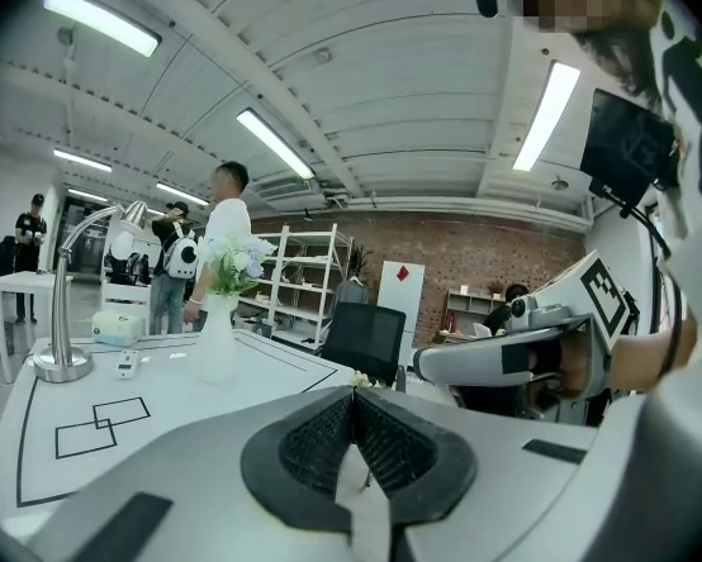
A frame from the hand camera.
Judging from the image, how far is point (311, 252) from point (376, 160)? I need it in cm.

Around 193.7 centimetres.

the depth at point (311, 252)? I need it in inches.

Around 137.6 inches.

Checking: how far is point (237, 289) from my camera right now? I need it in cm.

About 37.0 centimetres from the camera.

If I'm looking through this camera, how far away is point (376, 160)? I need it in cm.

Estimated at 229.1 centimetres.

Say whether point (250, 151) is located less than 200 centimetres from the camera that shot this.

no

